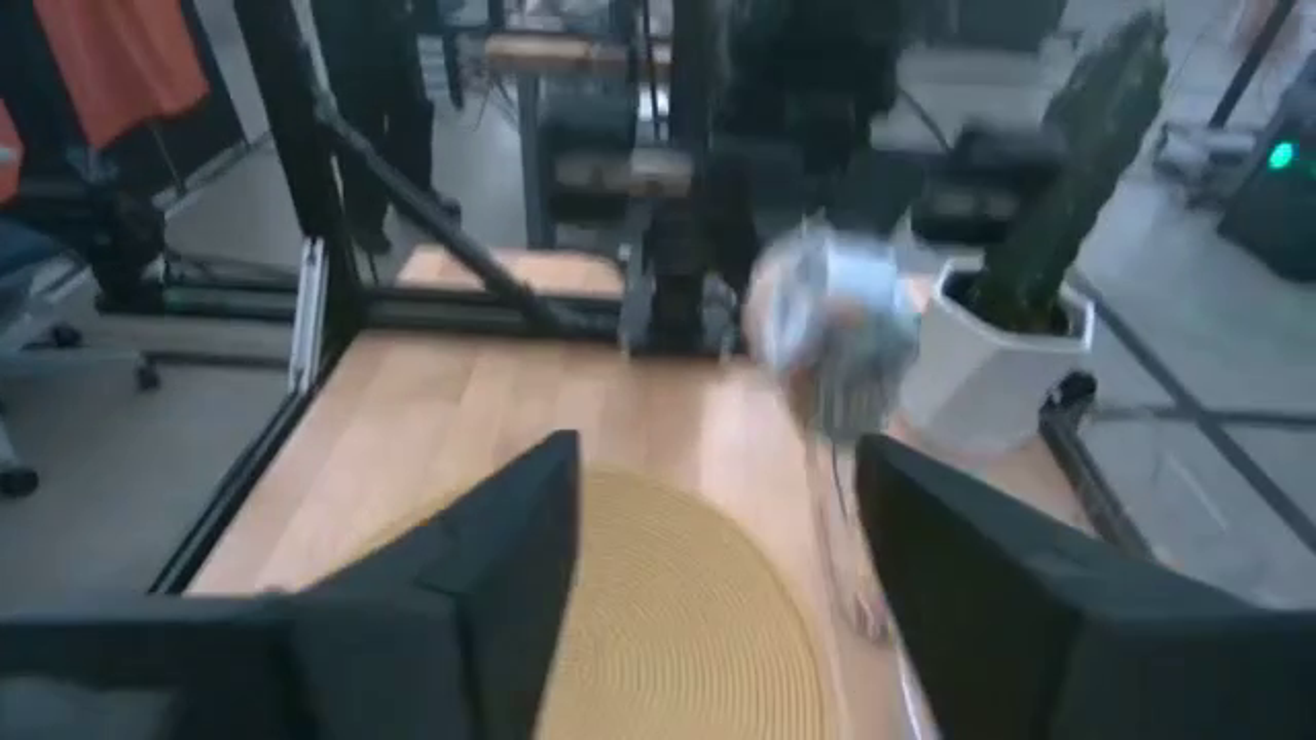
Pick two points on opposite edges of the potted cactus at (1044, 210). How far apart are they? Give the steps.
Actual size: about 33.6 cm
Edge pixels: (969, 451), (1096, 47)
Apparent size = sqrt((1096 - 969)^2 + (451 - 47)^2) = 423 px
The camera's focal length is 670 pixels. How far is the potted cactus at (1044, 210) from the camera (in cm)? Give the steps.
Distance from the camera = focal length * actual size / apparent size = 670 * 33.6 / 423 = 53.2 cm
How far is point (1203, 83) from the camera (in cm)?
396.5
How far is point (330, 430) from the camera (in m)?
0.61
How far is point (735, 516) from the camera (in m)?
0.55
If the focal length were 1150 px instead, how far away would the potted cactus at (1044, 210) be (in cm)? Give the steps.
Distance from the camera = focal length * actual size / apparent size = 1150 * 33.6 / 423 = 91.3 cm
